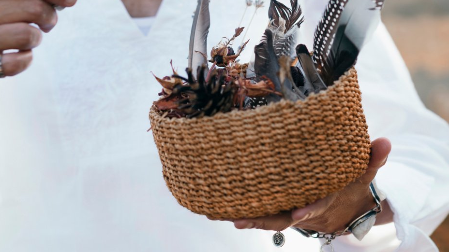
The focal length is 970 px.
Are the camera and the woven basket at pixel (x=266, y=153) separated by more than 1200 mm?
1. Yes
2. No
2
Determine the distance from the woven basket at pixel (x=266, y=153) to the gray feather at pixel (x=200, y=32).
1. 218 mm
2. 121 mm
2
Now determine: the spot at pixel (x=386, y=89) or the gray feather at pixel (x=200, y=32), which is farther from the camera?
1. the spot at pixel (x=386, y=89)
2. the gray feather at pixel (x=200, y=32)
1
Which is at a greater distance from the camera, the spot at pixel (x=296, y=164) or the spot at pixel (x=84, y=66)?
1. the spot at pixel (x=84, y=66)
2. the spot at pixel (x=296, y=164)
1
i need the depth for the spot at pixel (x=168, y=44)
1. 2088 mm
2. 1017 mm
2
